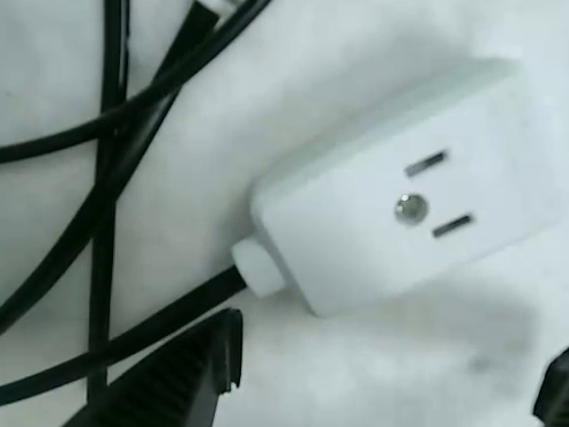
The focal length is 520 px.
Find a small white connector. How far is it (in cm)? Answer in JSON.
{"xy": [432, 181], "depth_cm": 9.0}
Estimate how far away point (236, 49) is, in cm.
10.5
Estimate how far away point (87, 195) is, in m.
0.115
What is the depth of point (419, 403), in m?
0.131
